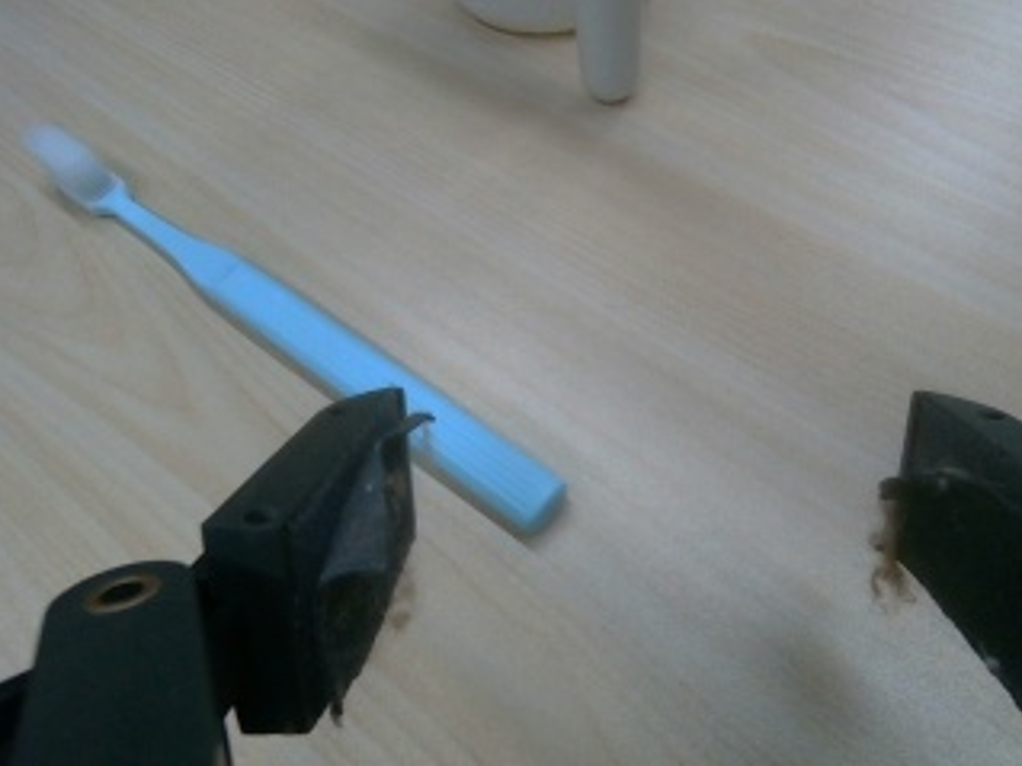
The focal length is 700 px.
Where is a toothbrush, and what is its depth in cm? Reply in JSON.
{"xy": [462, 453], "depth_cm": 14.6}
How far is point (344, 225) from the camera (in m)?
0.18
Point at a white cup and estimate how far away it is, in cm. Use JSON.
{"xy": [619, 36], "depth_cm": 18.7}
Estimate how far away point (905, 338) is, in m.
0.15
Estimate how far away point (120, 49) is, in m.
0.23
